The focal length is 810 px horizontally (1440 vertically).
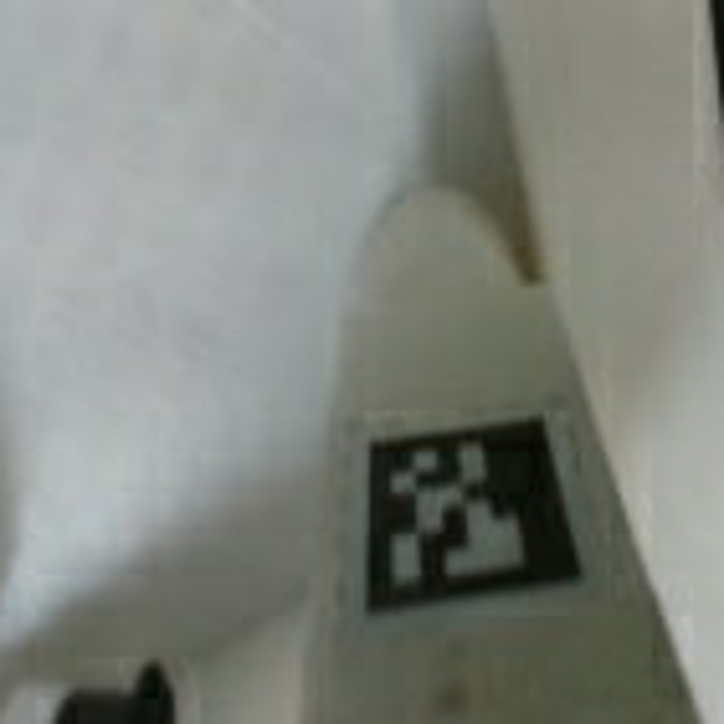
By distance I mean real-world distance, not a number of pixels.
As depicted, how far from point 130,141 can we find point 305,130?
3.0cm

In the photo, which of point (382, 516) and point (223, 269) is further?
point (223, 269)

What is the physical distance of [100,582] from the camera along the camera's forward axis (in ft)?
0.53

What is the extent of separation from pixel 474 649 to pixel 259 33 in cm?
8.5

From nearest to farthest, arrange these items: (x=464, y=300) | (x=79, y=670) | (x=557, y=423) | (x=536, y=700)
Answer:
(x=536, y=700) < (x=557, y=423) < (x=464, y=300) < (x=79, y=670)

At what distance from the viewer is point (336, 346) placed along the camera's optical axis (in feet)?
0.50

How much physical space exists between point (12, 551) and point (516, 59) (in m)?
0.11

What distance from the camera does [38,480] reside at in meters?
0.16

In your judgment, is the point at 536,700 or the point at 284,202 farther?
the point at 284,202

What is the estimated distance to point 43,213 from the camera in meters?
0.15

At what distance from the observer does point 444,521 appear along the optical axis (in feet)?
0.28

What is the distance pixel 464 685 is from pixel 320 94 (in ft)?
0.28

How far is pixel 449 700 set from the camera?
0.234 ft

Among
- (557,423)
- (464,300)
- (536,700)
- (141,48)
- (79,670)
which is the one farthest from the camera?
(79,670)

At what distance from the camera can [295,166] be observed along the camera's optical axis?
0.14 metres

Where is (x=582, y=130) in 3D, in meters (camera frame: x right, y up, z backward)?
(0.032, 0.019, -0.116)

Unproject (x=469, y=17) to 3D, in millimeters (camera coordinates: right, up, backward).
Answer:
(19, 34, -139)

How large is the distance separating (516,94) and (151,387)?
0.07 meters

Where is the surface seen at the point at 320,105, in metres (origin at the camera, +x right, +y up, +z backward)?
(-0.007, 0.025, -0.143)

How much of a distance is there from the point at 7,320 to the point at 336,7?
0.07 m

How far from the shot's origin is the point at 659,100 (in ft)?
0.38

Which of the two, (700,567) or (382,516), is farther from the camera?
(700,567)

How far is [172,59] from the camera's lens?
5.58 inches
